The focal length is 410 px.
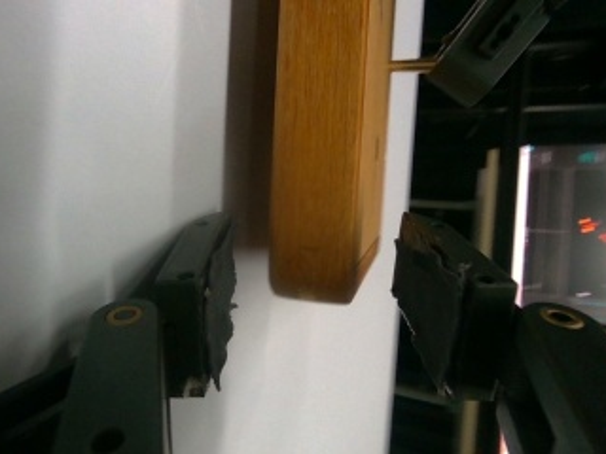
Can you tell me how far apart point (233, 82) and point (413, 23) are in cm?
33.9

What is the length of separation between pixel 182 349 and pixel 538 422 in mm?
59

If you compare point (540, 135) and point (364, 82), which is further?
point (540, 135)

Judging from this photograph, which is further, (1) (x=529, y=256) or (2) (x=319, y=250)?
(1) (x=529, y=256)

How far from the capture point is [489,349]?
76 mm

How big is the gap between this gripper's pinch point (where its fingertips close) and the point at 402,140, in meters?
0.306

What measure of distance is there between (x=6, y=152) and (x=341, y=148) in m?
0.065

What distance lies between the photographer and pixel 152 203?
8.9 cm

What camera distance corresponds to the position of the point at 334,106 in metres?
0.094

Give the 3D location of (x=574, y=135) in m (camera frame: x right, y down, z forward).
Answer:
(1.088, -0.370, 1.727)

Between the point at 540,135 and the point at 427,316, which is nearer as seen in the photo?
the point at 427,316

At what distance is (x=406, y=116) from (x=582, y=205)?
1592mm

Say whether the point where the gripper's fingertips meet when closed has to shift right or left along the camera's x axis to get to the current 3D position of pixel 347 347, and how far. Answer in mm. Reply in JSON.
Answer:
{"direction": "right", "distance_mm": 28}

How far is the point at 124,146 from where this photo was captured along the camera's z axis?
8.4 cm

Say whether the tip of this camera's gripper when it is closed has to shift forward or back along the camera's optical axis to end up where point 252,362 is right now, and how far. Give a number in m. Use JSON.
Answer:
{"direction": "forward", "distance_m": 0.035}

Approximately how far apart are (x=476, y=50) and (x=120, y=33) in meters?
0.136

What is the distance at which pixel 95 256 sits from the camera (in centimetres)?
8.0

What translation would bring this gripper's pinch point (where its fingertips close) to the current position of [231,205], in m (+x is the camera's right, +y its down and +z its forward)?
(-0.020, -0.015, 0.000)

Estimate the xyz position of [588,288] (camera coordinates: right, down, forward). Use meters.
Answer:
(1.077, 0.234, 1.633)

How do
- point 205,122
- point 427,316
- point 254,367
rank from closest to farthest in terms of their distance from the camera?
1. point 427,316
2. point 205,122
3. point 254,367

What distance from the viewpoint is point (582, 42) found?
1.750 meters

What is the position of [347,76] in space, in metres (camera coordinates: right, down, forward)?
(0.010, -0.034, 0.093)

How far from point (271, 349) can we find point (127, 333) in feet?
0.365

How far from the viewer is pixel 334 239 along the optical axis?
98 millimetres

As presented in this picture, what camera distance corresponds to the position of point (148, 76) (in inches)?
3.46

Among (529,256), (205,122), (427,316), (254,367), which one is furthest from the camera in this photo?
(529,256)

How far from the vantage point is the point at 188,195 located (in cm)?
9.2
